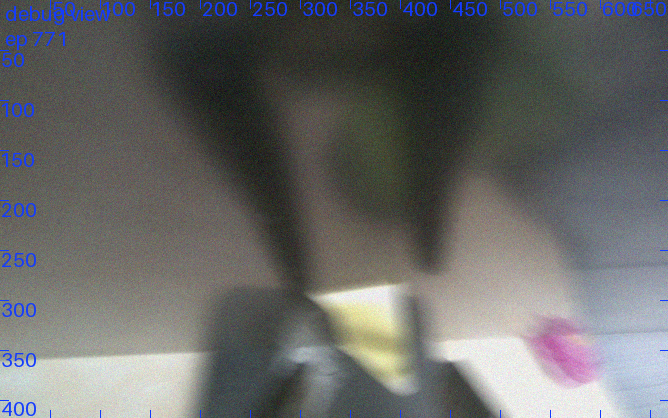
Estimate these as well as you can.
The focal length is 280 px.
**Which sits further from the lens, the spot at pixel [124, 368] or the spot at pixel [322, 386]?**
spot at pixel [322, 386]

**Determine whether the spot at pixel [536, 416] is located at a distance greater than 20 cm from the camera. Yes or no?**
Yes

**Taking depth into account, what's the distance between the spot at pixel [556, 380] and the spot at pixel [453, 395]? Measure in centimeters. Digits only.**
53.9

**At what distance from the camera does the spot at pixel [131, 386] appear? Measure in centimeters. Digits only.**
22.5

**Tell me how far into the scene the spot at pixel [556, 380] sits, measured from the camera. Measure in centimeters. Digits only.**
43.0

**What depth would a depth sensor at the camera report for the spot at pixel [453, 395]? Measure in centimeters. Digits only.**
7.3

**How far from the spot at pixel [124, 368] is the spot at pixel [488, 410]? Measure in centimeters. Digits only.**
25.9

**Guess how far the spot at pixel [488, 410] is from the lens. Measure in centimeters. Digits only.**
6.5

